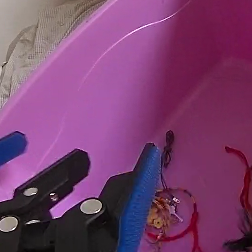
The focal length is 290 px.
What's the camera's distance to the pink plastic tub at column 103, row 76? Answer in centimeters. Depth: 30.5 cm.
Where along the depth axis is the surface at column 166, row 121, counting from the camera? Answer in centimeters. Around 38.9 cm.
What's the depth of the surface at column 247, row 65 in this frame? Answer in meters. About 0.377 m from the camera.
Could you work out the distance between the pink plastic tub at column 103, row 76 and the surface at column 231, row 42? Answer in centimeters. Best guess: 19.3 cm.
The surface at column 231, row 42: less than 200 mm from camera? no
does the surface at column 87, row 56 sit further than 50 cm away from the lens no
